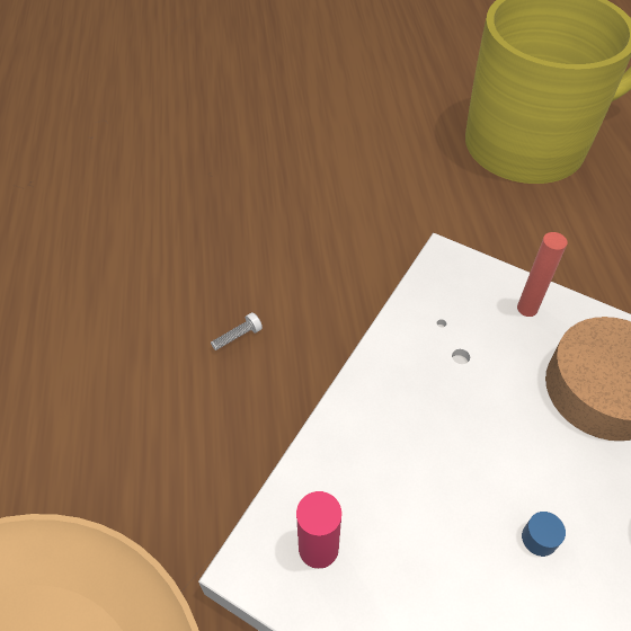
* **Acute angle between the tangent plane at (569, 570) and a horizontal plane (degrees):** 0
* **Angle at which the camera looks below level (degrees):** 54
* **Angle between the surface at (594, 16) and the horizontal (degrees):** 90
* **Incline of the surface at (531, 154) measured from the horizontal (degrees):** 87
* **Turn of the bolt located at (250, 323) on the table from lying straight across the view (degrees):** 37
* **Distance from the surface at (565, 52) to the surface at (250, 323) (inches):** 10
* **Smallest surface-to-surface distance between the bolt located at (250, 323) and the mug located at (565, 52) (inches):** 7
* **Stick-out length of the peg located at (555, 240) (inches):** 2
